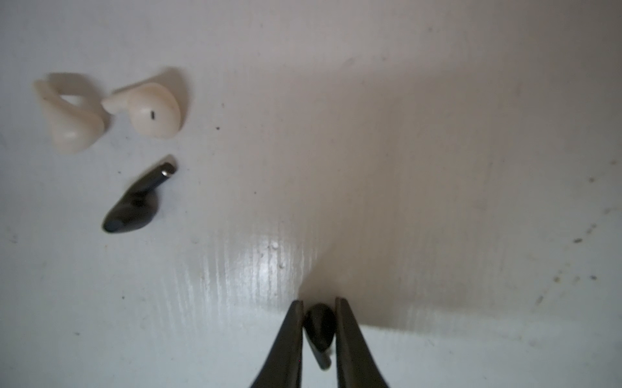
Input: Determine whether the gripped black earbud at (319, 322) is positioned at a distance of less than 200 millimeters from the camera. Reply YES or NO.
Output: YES
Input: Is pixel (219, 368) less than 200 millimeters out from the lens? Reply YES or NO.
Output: YES
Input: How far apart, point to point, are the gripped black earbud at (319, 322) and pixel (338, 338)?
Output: 18 millimeters
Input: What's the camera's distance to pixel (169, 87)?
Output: 80 millimeters
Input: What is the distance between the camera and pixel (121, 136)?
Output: 86 millimeters
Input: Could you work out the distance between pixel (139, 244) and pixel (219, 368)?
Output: 69 millimeters
